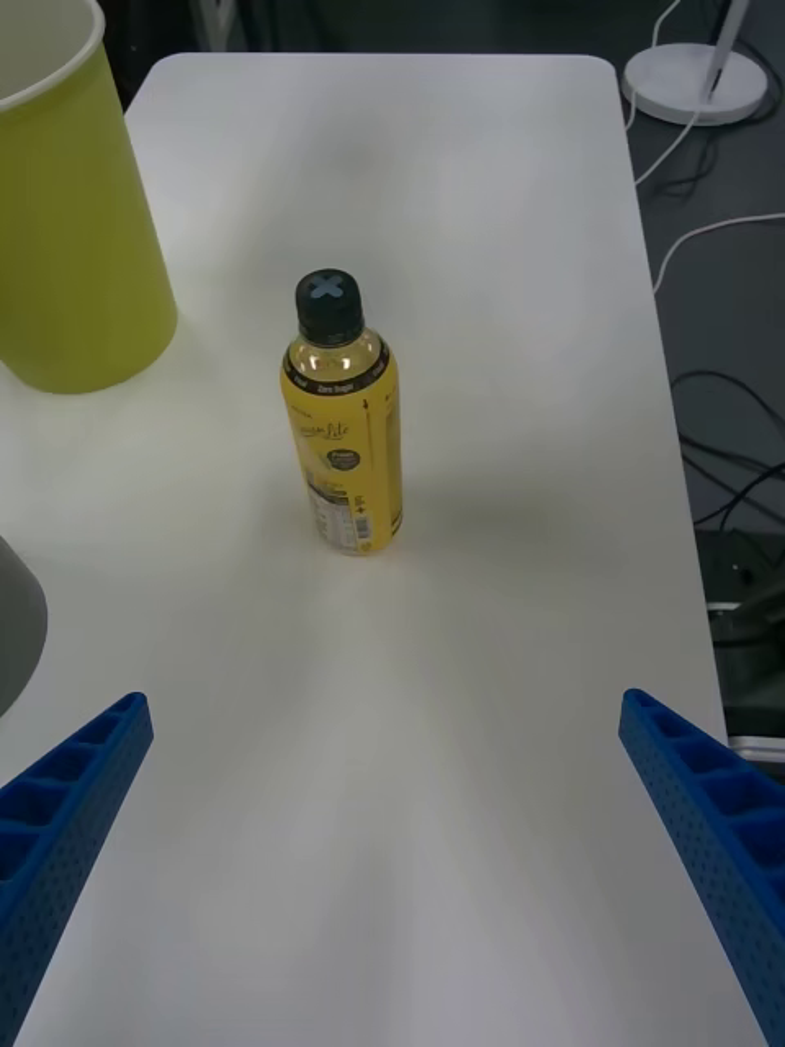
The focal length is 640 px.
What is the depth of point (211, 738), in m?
0.395
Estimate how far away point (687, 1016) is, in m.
0.316
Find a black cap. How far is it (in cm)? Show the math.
Location: (326, 306)
Edges: (323, 270), (335, 345)
Span in the image = √((335 − 323)² + (345 − 270)²) = 76 px
Actual span ≈ 3.5 cm
Distance from the camera = focal length × actual span ÷ span in the image = 640 × 3.5 ÷ 76 = 29.5 cm
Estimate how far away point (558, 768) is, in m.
0.379
